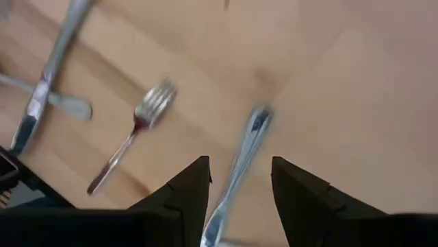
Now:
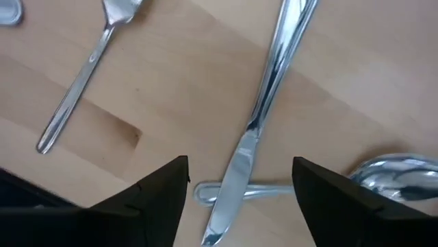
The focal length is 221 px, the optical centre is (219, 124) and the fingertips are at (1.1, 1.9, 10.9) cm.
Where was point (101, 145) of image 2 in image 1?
[126, 196]
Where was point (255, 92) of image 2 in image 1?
[227, 177]
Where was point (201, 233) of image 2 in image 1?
out of view
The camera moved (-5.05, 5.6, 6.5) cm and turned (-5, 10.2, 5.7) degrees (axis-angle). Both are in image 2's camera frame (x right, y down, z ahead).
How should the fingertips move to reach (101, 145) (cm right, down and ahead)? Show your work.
In image 1: (126, 196)
Lens distortion: small
Corrected for the turn = (126, 196) rotated by (5, -10.2, -5.7) degrees = (86, 192)
Parallax in y = 192 - 145 = 47 px
Pixels from centre = 192 - 124 = 68 px
Depth = (focal length * move down - pixels from centre * move ahead) / parallax = (221 * 5.6 - 68 * 6.5) / 47 = (1237.6 - 442) / 47 = 795.6 / 47 = 16.9 cm
Right of the camera = (x - centre x) * depth / focal length = (101 - 219) * 16.9 / 221 = -9.0 cm
Down from the camera = (y - centre y) * depth / focal length = (145 - 124) * 16.9 / 221 = 1.6 cm
Offset = (right, down, depth) - fingertips = (-9.0, 1.6, 16.9) - (1.1, 1.9, 10.9) = (-10.1, -0.3, 6.0) cm
Between the fingers? no
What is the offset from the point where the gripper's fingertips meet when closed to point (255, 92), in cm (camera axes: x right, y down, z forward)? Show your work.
In image 1: (227, 177)
Lens distortion: small
Corrected for the turn = (227, 177) rotated by (5, -10.2, -5.7) degrees = (192, 158)
Parallax in y = 158 - 92 = 66 px
Pixels from centre = 158 - 124 = 34 px
Depth = (focal length * move down - pixels from centre * move ahead) / parallax = (221 * 5.6 - 34 * 6.5) / 66 = (1237.6 - 221) / 66 = 1016.6 / 66 = 15.4 cm
Right of the camera = (x - centre x) * depth / focal length = (255 - 219) * 15.4 / 221 = 2.5 cm
Down from the camera = (y - centre y) * depth / focal length = (92 - 124) * 15.4 / 221 = -2.2 cm
Offset = (right, down, depth) - fingertips = (2.5, -2.2, 15.4) - (1.1, 1.9, 10.9) = (1.4, -4.1, 4.5) cm
Between the fingers? no
